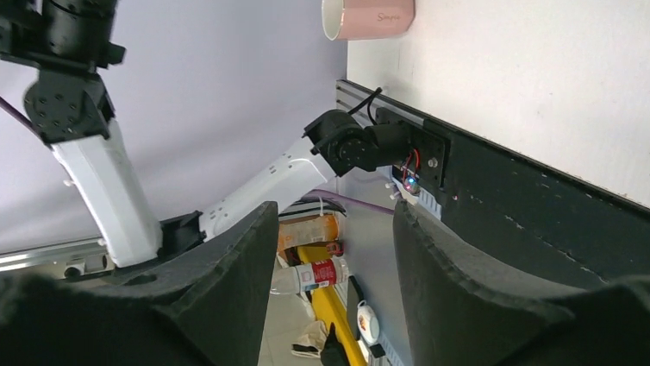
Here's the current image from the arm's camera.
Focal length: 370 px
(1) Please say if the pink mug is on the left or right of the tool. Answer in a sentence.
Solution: The answer is right.
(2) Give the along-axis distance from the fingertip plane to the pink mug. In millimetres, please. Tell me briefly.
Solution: The pink mug: 366 mm.
